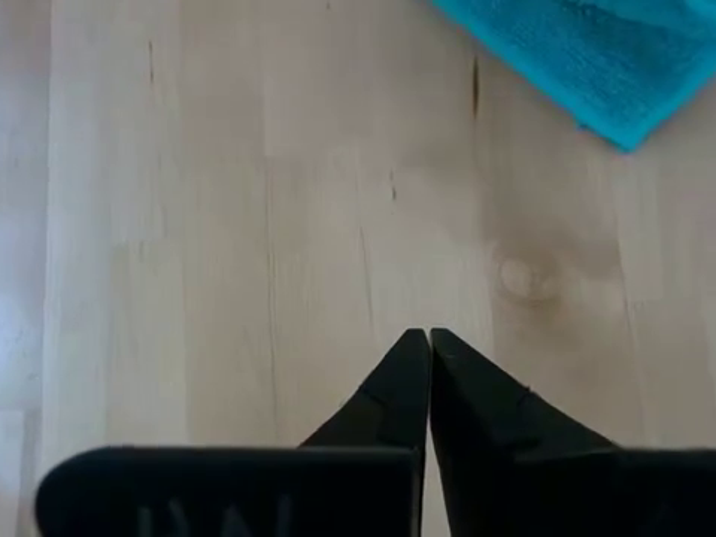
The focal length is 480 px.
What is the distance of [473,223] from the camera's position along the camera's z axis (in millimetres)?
188

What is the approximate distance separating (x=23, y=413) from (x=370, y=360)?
203 mm

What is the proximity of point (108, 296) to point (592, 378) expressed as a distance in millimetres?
230

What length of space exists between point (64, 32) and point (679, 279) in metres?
0.340

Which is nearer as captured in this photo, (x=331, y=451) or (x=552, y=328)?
(x=331, y=451)

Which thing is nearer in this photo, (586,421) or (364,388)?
(364,388)

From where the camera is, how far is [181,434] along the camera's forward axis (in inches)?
8.91

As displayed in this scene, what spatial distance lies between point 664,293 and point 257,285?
0.532 feet

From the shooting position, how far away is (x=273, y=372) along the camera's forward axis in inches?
8.36

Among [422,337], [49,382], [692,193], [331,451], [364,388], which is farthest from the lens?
[49,382]

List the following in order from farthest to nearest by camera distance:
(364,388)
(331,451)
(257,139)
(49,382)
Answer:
(49,382) → (257,139) → (364,388) → (331,451)

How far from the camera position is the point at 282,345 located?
212 mm

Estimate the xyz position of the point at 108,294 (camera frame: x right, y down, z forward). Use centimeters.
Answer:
(-12.9, 1.3, 25.3)

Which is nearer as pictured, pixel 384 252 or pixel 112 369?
pixel 384 252

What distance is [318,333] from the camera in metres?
0.207

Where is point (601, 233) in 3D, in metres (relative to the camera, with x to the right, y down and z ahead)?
(0.088, -0.013, 0.170)

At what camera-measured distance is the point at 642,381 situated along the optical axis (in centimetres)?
16.1

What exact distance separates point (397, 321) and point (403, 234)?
35 millimetres

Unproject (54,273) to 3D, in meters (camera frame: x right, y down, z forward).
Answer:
(-0.166, 0.003, 0.268)

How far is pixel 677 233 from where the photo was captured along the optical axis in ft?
0.530

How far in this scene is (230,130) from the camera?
0.235 m

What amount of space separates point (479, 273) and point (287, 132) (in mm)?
109

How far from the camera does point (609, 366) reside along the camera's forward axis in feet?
0.541
